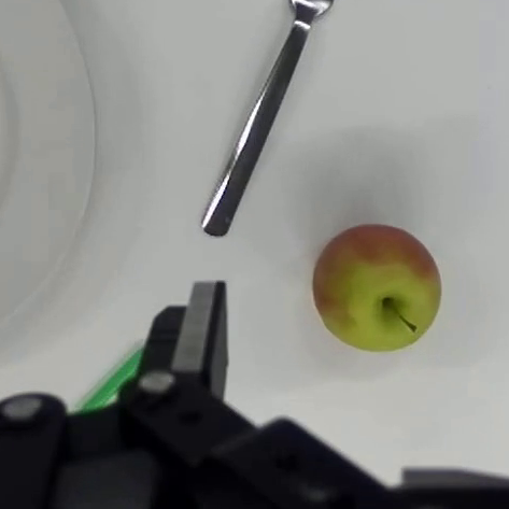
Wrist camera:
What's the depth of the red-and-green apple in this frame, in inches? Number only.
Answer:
14.5
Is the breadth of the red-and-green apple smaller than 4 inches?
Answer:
yes
